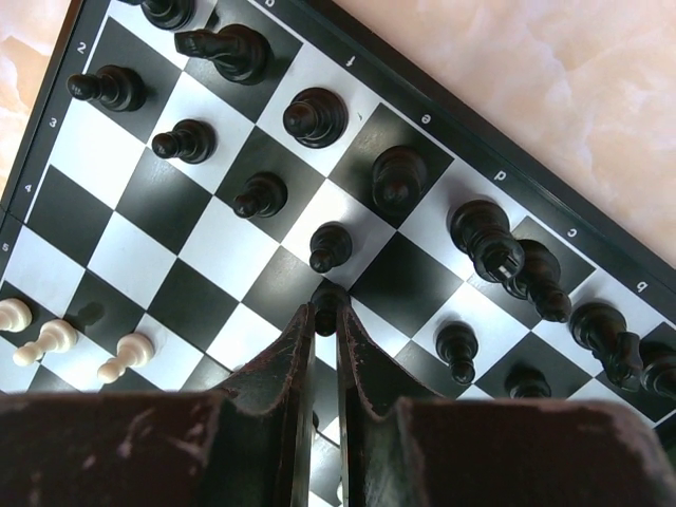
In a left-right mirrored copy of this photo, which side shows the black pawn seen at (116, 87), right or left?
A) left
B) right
B) right
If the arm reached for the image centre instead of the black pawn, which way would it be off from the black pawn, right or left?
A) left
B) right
B) right
